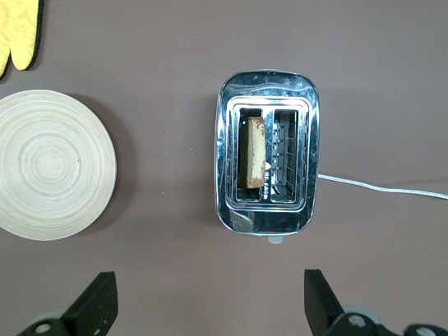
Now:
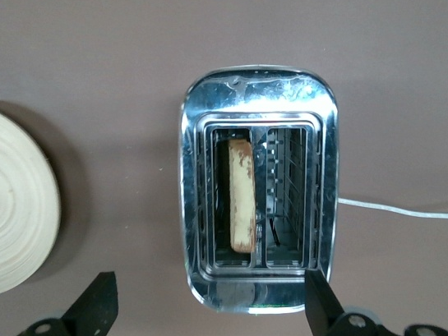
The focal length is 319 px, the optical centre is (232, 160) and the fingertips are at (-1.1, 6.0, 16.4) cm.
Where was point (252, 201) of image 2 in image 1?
[263, 150]
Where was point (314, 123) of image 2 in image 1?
[304, 107]
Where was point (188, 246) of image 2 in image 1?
[219, 185]
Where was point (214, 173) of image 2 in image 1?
[238, 138]
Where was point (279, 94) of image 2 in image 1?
[282, 87]
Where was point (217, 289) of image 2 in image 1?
[236, 216]
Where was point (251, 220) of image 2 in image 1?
[263, 163]
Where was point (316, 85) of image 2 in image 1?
[306, 83]
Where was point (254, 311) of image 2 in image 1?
[261, 234]
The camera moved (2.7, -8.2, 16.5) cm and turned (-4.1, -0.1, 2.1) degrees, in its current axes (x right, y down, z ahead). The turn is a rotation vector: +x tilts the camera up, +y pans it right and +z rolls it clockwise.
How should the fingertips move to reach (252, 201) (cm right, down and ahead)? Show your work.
Match in image 1: (263, 150)
Lens distortion: small
Without the rotation = (263, 150) rotated by (4.1, 0.1, -2.1) degrees = (263, 126)
Shift in y = 126 - 201 = -75 px
Pixels from centre = 126 - 160 = -34 px
Depth = (focal length * move down - pixels from centre * move ahead) / shift = (319 * (-8.2) - (-34) * 16.5) / (-75) = (-2615.8 - (-561)) / (-75) = -2054.8 / (-75) = 27.4 cm
Right of the camera = (x - centre x) * depth / focal length = (252 - 232) * 27.4 / 319 = 1.7 cm
Down from the camera = (y - centre y) * depth / focal length = (201 - 160) * 27.4 / 319 = 3.5 cm
Offset = (right, down, depth) - fingertips = (1.7, 3.5, 27.4) - (-1.1, 6.0, 16.4) = (2.8, -2.5, 11.0) cm
If I closed now, would that point be between the fingertips? no
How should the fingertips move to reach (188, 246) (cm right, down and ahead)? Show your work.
Match in image 1: (219, 185)
Lens distortion: small
Without the rotation = (219, 185) rotated by (4.1, 0.1, -2.1) degrees = (220, 163)
Shift in y = 163 - 246 = -83 px
Pixels from centre = 163 - 160 = 3 px
Depth = (focal length * move down - pixels from centre * move ahead) / shift = (319 * (-8.2) - 3 * 16.5) / (-83) = (-2615.8 - 49.5) / (-83) = -2665.3 / (-83) = 32.1 cm
Right of the camera = (x - centre x) * depth / focal length = (188 - 232) * 32.1 / 319 = -4.4 cm
Down from the camera = (y - centre y) * depth / focal length = (246 - 160) * 32.1 / 319 = 8.7 cm
Offset = (right, down, depth) - fingertips = (-4.4, 8.7, 32.1) - (-1.1, 6.0, 16.4) = (-3.3, 2.7, 15.7) cm
If I closed now, would that point be between the fingertips? no
